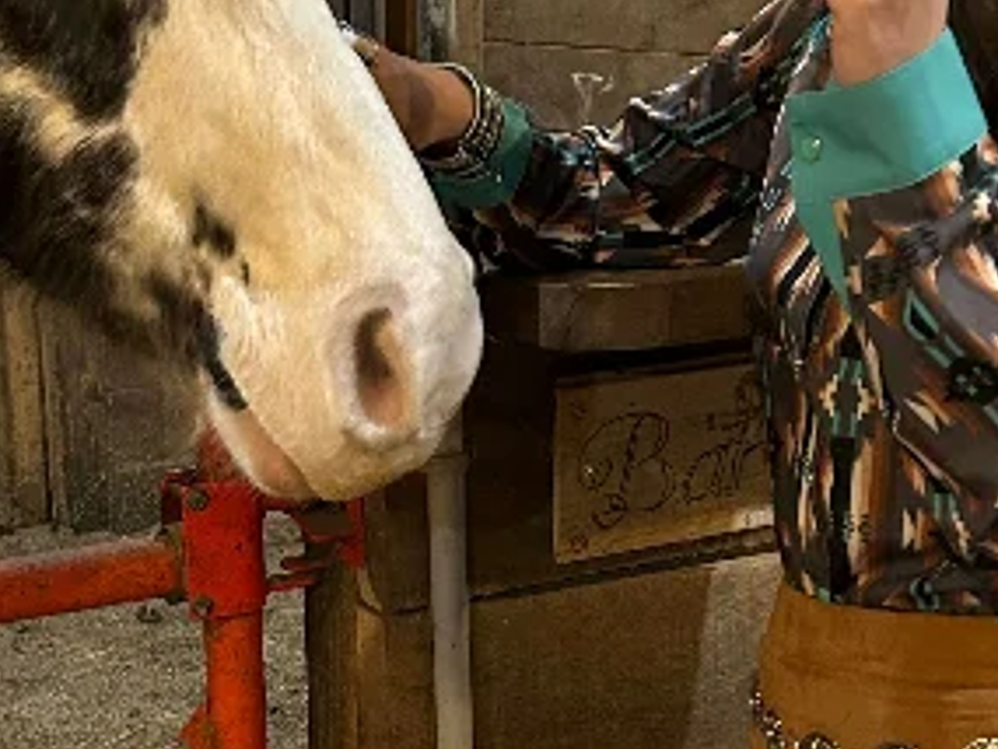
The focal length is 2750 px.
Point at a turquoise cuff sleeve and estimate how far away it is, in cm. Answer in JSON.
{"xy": [880, 138], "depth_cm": 143.2}
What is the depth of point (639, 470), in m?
2.111
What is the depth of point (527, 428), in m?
2.068
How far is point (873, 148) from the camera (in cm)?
143.7
